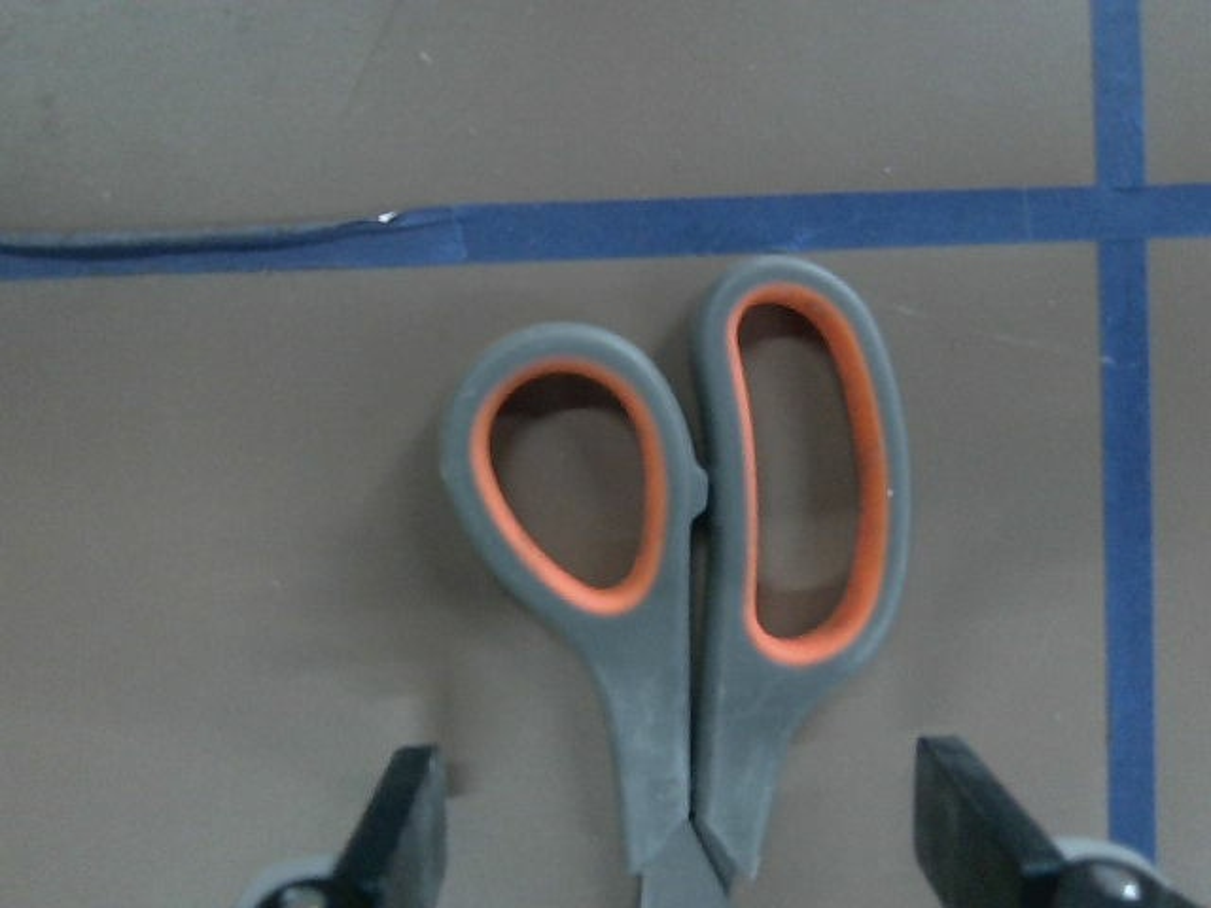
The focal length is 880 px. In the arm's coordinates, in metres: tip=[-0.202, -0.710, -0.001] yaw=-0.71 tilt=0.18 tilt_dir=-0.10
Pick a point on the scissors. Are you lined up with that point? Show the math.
Scissors: pixel (701, 742)
Where the gripper would land: (674, 773)
Error right in the image ≈ 0.003 m
Error up in the image ≈ 0.009 m
Image right, in the arm's axes = (cos(yaw), sin(yaw)) = (cos(-0.71), sin(-0.71)) = (0.758, -0.652)
Image up, in the arm's axes = (-sin(yaw), cos(yaw)) = (0.652, 0.758)
Move = error right · image right + error up · image up = 0.003 · (0.758, -0.652) + 0.009 · (0.652, 0.758) = (0.008, 0.005) m
Goal = tip + move = (-0.202, -0.710) + (0.008, 0.005) = (-0.194, -0.705) m
Length of the move = √(0.008² + 0.005²) = 0.009 m
Lined up (within 0.02 m)? 0.009 < 0.02, so yes
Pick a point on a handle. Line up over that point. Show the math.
Handle: pixel (763, 680)
Where the gripper would land: (674, 773)
Error right in the image ≈ 0.013 m
Error up in the image ≈ 0.020 m
Image right, in the arm's axes = (cos(yaw), sin(yaw)) = (cos(-0.71), sin(-0.71)) = (0.758, -0.652)
Image up, in the arm's axes = (-sin(yaw), cos(yaw)) = (0.652, 0.758)
Move = error right · image right + error up · image up = 0.013 · (0.758, -0.652) + 0.020 · (0.652, 0.758) = (0.023, 0.007) m
Goal = tip + move = (-0.202, -0.710) + (0.023, 0.007) = (-0.179, -0.703) m
Length of the move = √(0.023² + 0.007²) = 0.024 m
Lined up already (within 0.02 m)? 0.024 ≥ 0.02, so no
